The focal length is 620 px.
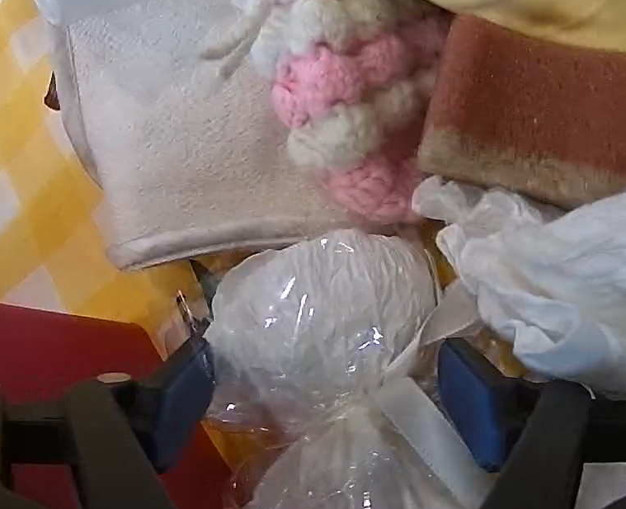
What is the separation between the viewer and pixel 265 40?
0.155m

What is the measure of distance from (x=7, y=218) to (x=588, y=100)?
0.767ft

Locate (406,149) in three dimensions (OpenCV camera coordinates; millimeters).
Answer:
(25, -28, 164)

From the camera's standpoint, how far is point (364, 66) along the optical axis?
6.07 inches

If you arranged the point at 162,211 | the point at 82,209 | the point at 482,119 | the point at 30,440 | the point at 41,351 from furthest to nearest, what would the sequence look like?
the point at 82,209, the point at 162,211, the point at 41,351, the point at 482,119, the point at 30,440

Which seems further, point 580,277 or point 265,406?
point 265,406

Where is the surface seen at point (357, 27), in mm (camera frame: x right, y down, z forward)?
(11, -58, 151)

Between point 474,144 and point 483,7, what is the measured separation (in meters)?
0.038

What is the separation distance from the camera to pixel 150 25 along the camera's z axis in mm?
180

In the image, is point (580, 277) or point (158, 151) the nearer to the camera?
point (580, 277)

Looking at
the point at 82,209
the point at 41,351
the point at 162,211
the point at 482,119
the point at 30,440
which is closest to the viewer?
the point at 30,440

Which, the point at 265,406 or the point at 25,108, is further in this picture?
the point at 25,108

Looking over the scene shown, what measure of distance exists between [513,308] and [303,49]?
0.088 meters

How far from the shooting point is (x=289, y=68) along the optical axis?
157 millimetres

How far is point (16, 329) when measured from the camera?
0.158 meters

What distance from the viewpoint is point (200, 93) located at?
7.06 inches

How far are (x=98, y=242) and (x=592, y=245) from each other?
19.1cm

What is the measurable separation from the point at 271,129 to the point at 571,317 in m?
0.110

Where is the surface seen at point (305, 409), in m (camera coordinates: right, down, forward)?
(-0.002, 0.034, 0.131)

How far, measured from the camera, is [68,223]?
23.7 centimetres

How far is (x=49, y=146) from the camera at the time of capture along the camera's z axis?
0.246 metres

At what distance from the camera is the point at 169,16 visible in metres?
0.177
